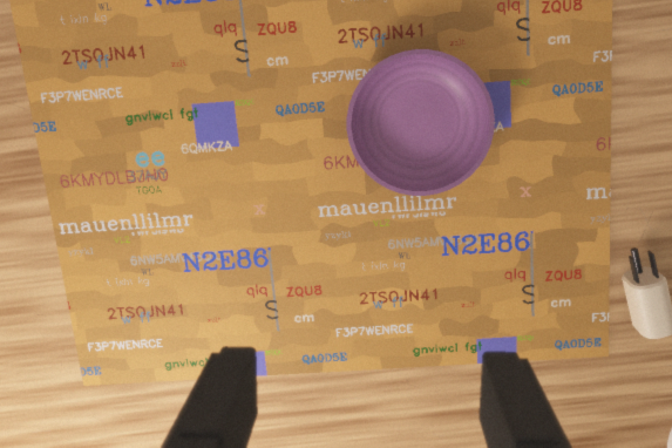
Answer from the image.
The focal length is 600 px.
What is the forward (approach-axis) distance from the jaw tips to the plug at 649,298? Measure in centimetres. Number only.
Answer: 23.8
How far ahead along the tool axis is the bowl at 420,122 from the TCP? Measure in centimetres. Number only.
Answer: 26.0
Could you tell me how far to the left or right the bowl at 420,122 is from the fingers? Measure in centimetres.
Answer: 3.2 to the right
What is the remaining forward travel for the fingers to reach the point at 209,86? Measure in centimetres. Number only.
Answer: 26.5
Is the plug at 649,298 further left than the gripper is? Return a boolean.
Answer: false
